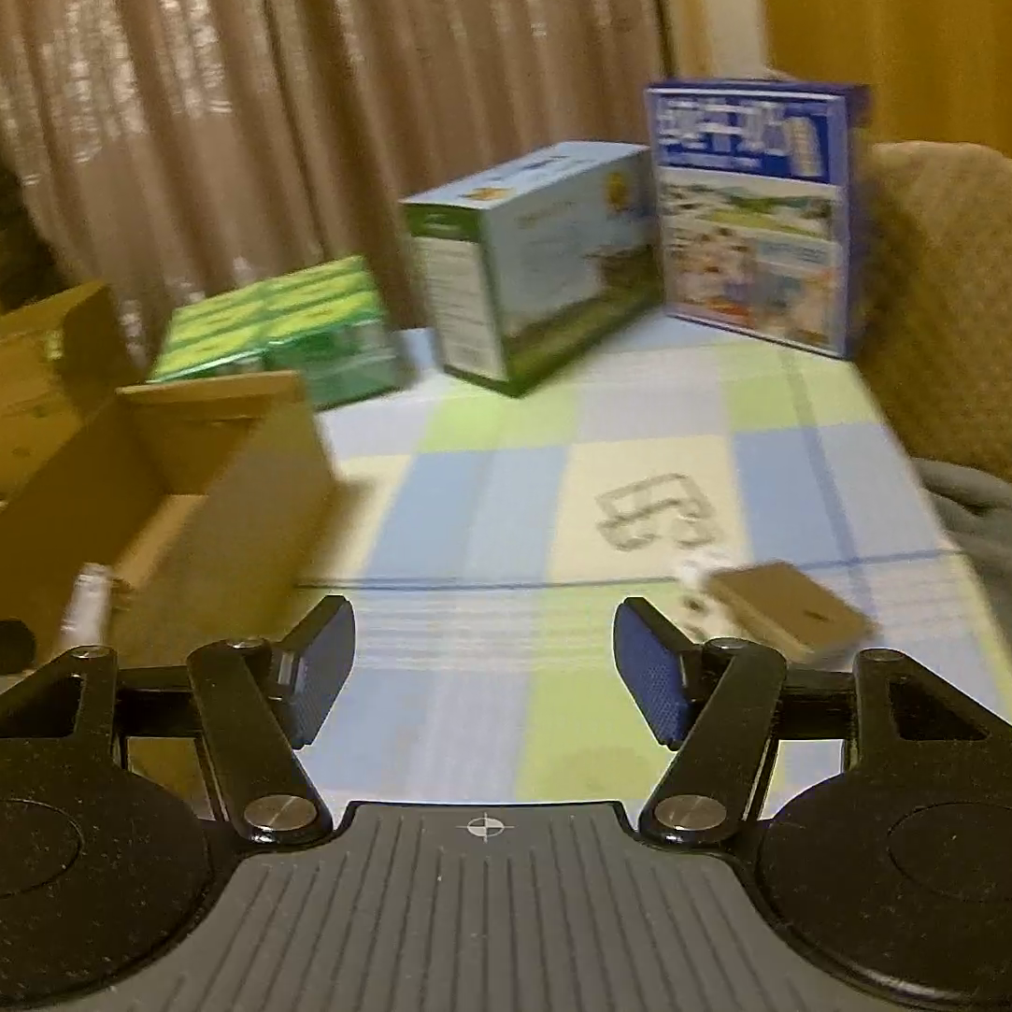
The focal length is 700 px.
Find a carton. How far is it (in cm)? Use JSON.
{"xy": [534, 254], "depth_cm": 67.0}
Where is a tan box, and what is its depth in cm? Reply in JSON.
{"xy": [16, 393], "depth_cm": 119.3}
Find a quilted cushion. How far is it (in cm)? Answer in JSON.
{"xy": [981, 242], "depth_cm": 65.8}
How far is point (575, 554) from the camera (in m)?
0.516
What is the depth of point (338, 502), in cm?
62.6
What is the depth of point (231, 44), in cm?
144.7
